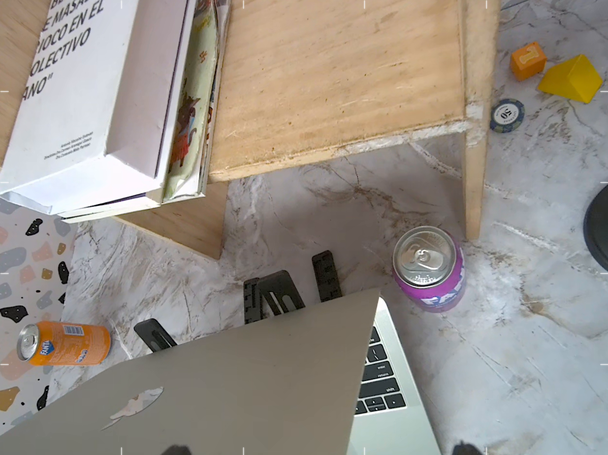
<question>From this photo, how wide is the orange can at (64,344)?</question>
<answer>6.6 cm</answer>
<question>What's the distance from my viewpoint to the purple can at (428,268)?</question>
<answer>28.5 cm</answer>
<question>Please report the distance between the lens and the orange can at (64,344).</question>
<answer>51.7 cm</answer>
